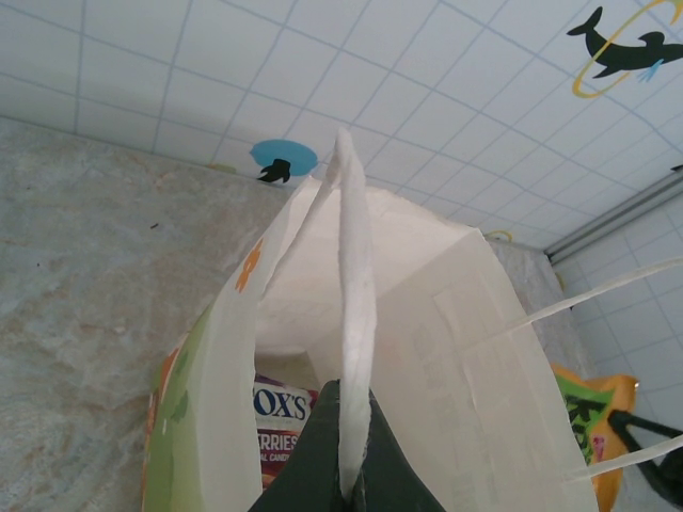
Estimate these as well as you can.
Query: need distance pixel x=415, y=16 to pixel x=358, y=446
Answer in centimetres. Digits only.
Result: 43.7
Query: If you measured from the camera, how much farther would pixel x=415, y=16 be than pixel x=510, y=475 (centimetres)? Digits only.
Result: 18.8
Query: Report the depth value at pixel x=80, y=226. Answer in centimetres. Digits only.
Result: 39.2
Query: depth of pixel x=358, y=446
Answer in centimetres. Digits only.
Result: 6.7
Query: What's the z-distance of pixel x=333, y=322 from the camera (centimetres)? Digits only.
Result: 33.9
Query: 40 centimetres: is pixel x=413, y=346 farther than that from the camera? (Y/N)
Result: N.
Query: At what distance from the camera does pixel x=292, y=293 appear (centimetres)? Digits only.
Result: 29.1
